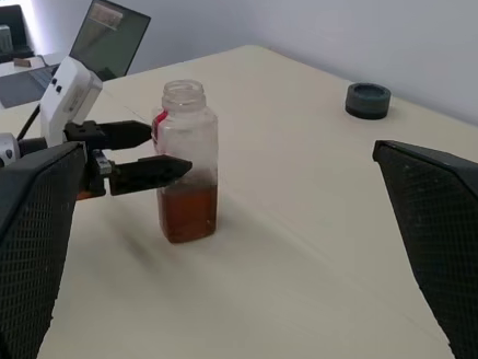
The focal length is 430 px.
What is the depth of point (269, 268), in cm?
38.5
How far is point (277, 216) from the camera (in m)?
0.445
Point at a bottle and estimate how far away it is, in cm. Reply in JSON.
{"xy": [184, 126], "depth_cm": 35.7}
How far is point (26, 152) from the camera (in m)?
0.323
